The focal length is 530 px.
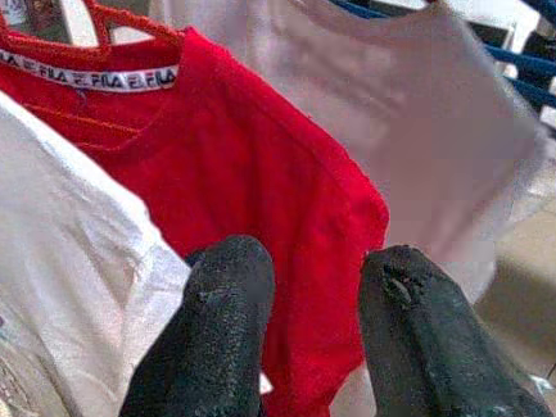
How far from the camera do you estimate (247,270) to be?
85 millimetres

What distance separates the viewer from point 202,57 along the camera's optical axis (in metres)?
0.269

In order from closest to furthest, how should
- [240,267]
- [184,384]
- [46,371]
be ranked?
[184,384] → [240,267] → [46,371]

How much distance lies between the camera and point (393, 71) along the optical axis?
1.194 ft

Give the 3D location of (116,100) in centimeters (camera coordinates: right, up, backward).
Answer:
(-9.5, 6.4, -30.9)

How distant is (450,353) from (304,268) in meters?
0.230

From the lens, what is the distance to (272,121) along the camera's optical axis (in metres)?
0.271

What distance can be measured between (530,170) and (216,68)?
199 mm

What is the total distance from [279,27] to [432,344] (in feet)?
1.226

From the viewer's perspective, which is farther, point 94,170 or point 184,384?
point 94,170

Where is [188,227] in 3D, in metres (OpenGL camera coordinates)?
(-0.056, -0.012, -0.325)

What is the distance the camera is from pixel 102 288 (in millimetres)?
287

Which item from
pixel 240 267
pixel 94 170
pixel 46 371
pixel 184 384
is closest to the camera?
pixel 184 384

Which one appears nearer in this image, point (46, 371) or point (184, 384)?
point (184, 384)

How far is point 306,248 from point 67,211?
0.411 feet

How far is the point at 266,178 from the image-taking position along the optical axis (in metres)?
0.286

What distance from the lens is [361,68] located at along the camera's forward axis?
379 millimetres

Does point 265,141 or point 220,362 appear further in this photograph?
point 265,141

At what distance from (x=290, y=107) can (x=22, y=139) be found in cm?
12.9

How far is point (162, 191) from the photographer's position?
12.49 inches

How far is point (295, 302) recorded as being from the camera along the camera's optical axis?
306 mm

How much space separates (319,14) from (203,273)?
1.106 ft

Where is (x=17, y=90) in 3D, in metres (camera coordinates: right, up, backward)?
(-0.166, 0.075, -0.332)
